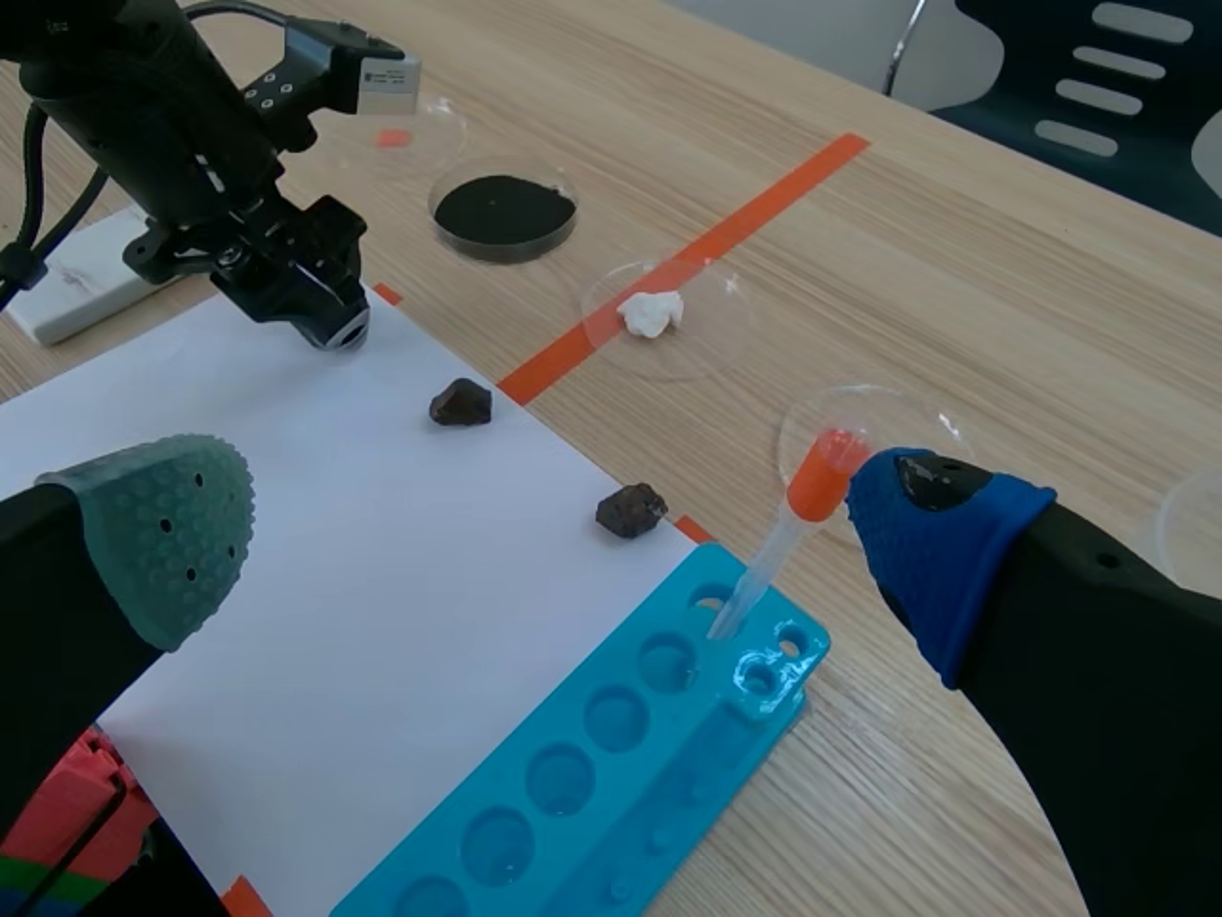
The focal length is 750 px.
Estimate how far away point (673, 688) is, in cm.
26.4
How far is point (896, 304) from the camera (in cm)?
41.6
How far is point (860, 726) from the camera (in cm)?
27.9
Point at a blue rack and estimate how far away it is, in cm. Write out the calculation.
Location: (629, 767)
Edge pixels: (525, 720), (674, 871)
Size in the image = √((674 - 525)² + (871 - 720)²) = 212 px
Real size ≈ 6.8 cm
Distance from the camera = focal length × real size / size in the image = 750 × 6.8 / 212 = 24.1 cm
